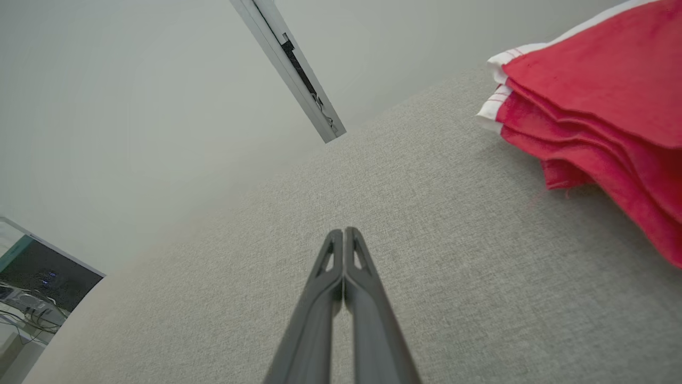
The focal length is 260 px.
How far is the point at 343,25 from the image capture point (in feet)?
1.828

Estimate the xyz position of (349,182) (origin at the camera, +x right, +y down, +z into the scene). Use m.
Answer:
(0.011, -0.031, 0.276)

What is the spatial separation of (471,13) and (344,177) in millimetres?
545

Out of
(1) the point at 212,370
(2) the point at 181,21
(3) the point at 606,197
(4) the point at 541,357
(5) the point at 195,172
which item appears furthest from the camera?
(5) the point at 195,172

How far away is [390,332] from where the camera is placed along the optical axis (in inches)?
2.36

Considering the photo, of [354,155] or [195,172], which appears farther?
[195,172]

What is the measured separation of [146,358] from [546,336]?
0.323m

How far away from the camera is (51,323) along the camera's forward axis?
4.448ft

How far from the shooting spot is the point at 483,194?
0.181m

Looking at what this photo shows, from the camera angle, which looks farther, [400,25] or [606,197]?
[400,25]

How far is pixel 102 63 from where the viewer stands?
1.874 ft

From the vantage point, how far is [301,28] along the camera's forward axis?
1.830 feet

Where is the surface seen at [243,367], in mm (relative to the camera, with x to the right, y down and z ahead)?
(-68, 111, 185)

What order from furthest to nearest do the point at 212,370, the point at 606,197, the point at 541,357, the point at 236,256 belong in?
the point at 236,256 → the point at 212,370 → the point at 606,197 → the point at 541,357

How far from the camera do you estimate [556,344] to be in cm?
11.3

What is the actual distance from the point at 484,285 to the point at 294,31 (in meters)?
0.625

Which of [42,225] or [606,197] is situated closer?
[606,197]

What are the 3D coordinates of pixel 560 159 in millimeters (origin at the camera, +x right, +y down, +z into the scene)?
(109, -26, 126)

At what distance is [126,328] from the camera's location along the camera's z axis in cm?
30.8

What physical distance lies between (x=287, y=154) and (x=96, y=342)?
55.0cm

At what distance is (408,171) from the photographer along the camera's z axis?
9.41 inches

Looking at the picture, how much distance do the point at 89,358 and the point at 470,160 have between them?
0.484m

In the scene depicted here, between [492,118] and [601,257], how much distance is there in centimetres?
10.2
